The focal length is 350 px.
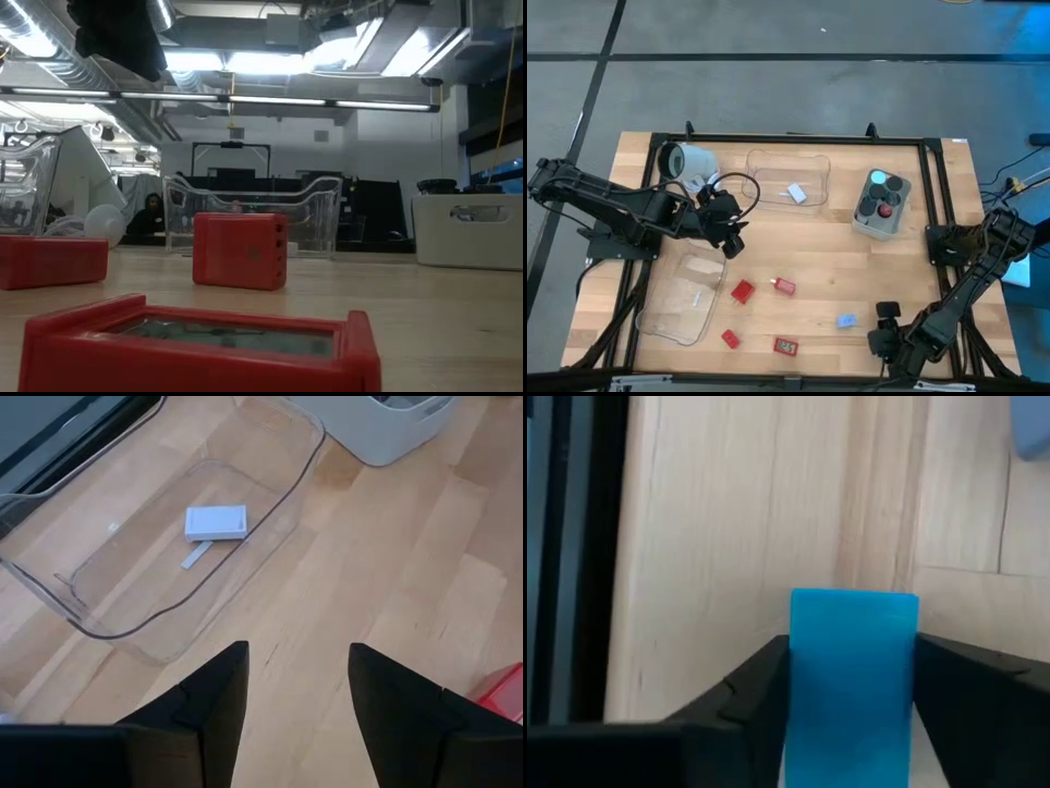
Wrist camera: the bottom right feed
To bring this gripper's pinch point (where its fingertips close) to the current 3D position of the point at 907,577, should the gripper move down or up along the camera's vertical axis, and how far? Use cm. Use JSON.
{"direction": "up", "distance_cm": 2.3}

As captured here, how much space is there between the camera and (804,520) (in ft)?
0.358

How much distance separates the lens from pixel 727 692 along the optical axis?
0.069m

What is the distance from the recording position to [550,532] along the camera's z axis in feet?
0.374

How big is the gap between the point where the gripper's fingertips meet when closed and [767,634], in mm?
27

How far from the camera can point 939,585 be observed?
0.104 meters

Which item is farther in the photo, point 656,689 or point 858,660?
point 656,689

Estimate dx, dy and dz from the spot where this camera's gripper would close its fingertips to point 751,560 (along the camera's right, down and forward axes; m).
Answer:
(-0.031, -0.028, 0.004)

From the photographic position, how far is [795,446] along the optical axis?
0.109 meters

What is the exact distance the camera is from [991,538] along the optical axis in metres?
0.102

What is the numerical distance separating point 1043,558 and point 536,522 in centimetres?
15.6

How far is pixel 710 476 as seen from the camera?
0.369 ft

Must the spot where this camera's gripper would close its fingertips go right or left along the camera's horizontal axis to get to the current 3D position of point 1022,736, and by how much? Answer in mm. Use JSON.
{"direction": "right", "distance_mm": 16}

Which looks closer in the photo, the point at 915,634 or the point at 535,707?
the point at 915,634

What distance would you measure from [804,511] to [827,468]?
15 mm

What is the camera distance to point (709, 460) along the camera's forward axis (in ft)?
0.369

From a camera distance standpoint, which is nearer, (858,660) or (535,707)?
(858,660)

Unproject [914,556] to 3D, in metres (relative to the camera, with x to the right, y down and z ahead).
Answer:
(0.038, -0.011, 0.105)

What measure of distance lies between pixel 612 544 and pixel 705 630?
0.041 meters

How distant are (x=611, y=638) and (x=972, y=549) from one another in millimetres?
118

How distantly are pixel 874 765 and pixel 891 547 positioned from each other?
2.46 inches

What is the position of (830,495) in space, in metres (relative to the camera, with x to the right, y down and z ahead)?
(0.013, -0.030, 0.108)

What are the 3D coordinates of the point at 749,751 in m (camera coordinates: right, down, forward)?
(-0.007, 0.028, 0.062)

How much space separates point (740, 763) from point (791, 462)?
8.5 cm

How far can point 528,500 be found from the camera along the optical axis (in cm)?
11.6
